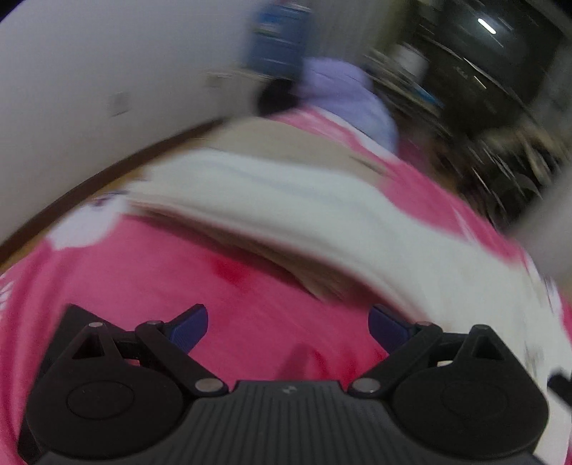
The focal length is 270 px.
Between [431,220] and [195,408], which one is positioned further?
[431,220]

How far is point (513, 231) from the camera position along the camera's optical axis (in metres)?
1.327

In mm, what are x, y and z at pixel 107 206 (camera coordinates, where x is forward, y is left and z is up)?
(234, 194, 43)

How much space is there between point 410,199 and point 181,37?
3.381 ft

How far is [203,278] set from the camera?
22.2cm

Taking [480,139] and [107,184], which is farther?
[480,139]

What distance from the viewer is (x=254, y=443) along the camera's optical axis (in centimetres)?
4.1

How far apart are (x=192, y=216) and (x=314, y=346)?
15.3 centimetres

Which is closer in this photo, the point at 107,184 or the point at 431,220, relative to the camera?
the point at 431,220

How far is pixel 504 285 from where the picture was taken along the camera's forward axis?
35.0cm

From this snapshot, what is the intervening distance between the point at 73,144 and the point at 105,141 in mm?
147

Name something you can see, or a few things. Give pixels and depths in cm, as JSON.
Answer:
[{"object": "white wall", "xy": [89, 79], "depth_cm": 56.6}, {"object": "pink blanket", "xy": [143, 279], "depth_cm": 20.5}, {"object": "beige garment", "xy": [286, 140], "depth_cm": 32.9}]

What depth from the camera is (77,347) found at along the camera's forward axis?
6.6 centimetres

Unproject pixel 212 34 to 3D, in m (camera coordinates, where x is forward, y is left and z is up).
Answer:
(0.839, 0.332, 0.908)

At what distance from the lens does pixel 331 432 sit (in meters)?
0.044

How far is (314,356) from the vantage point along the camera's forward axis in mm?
207

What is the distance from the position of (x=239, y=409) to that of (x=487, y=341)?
0.085 metres

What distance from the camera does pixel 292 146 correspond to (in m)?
0.321
